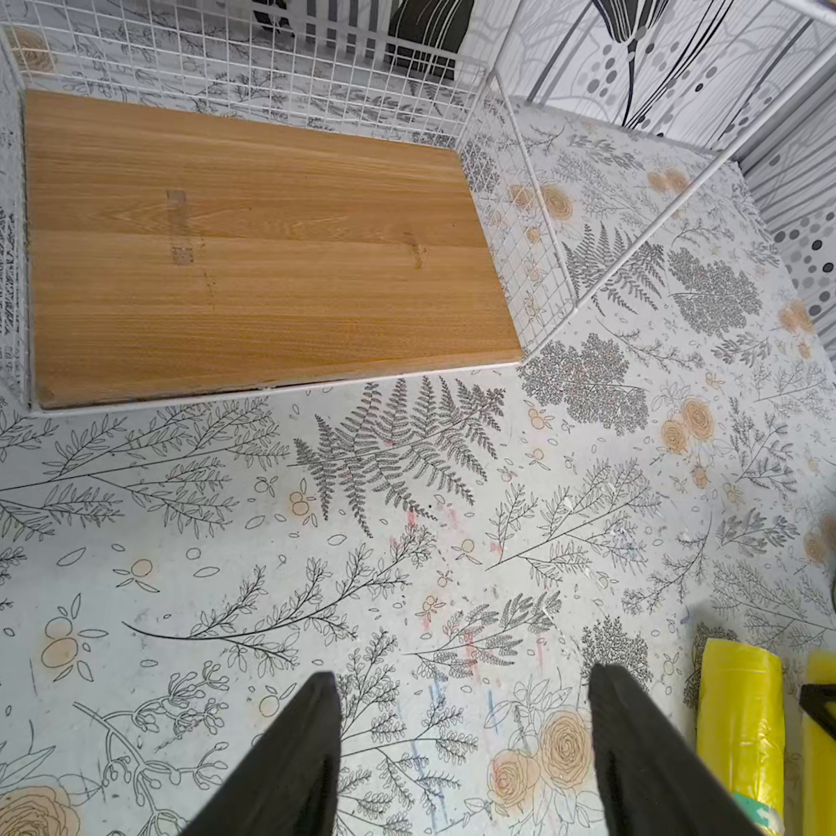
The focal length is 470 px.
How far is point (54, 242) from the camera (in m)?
0.253
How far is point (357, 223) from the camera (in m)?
0.338
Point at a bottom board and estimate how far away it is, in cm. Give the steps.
Position in the image: (255, 246)
Edge pixels: (28, 249), (484, 235)
Size in the image = sqrt((484 - 28)**2 + (249 - 235)**2) = 456 px
True size ~ 28.6 cm
Depth = focal length * true size / size in the image = 470 * 28.6 / 456 = 29.5 cm
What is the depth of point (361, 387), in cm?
31.1
